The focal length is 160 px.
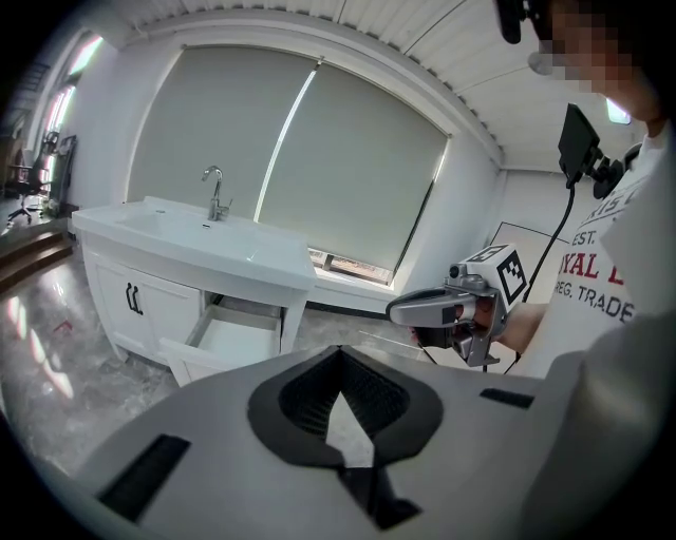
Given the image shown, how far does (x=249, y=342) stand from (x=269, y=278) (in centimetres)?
25.1

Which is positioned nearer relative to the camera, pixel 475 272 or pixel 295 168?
pixel 475 272

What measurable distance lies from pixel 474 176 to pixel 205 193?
10.685ft

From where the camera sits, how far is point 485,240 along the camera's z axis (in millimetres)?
2031

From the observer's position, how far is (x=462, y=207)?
5.638 feet

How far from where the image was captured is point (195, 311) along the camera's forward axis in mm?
431

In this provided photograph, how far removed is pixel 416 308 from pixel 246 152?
1827 millimetres

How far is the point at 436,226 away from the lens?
1.722 metres

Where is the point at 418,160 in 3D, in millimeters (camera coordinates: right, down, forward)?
(965, -1319, 1581)

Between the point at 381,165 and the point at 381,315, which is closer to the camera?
the point at 381,165

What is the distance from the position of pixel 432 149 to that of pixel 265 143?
6.341 feet

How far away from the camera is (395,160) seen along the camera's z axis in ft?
5.031

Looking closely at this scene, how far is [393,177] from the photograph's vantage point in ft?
5.260

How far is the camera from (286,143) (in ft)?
4.106

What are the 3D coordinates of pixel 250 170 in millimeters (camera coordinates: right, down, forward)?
(-837, -956, 1266)

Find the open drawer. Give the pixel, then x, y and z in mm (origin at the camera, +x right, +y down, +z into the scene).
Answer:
[227, 339], at (-367, 229, 441)

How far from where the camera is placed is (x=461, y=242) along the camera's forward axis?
6.260 ft

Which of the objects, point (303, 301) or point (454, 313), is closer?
point (454, 313)
